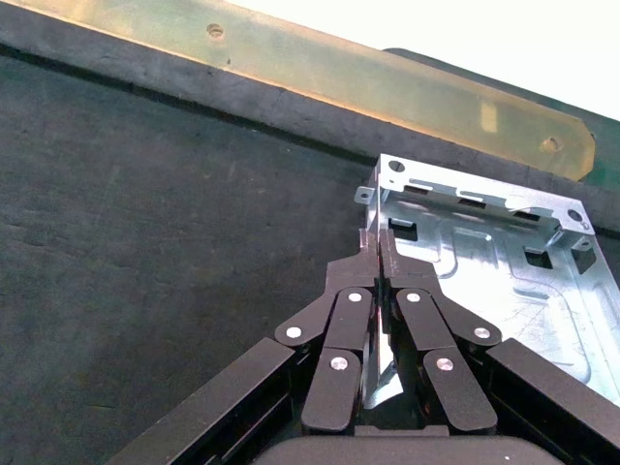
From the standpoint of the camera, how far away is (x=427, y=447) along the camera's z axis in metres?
0.065

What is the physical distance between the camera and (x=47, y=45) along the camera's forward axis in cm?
19.9

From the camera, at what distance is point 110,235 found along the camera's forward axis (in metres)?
0.186

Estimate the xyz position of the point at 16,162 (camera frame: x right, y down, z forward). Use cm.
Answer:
(-12.3, -3.0, 18.9)

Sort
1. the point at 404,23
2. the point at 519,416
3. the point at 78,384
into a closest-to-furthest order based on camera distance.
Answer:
1. the point at 519,416
2. the point at 78,384
3. the point at 404,23

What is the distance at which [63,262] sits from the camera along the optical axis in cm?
18.2

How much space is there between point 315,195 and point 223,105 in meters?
0.060

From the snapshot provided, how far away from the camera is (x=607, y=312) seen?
165mm

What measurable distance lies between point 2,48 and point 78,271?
107mm

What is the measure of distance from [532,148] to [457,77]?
5.7cm

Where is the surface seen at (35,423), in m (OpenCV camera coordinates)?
(-0.103, 0.072, 0.168)

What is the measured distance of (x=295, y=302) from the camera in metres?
0.188

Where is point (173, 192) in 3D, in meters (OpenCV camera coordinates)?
(-0.059, -0.018, 0.193)

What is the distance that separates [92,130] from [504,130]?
204 mm

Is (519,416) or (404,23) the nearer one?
(519,416)

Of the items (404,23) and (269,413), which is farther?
(404,23)

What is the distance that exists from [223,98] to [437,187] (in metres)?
0.107

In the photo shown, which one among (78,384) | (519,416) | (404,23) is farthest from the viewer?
(404,23)

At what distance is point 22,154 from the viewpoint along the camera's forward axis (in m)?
0.190

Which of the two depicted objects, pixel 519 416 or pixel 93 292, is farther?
pixel 93 292

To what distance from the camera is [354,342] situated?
0.317ft

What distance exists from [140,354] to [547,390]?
0.497 ft

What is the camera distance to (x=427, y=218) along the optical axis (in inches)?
7.26
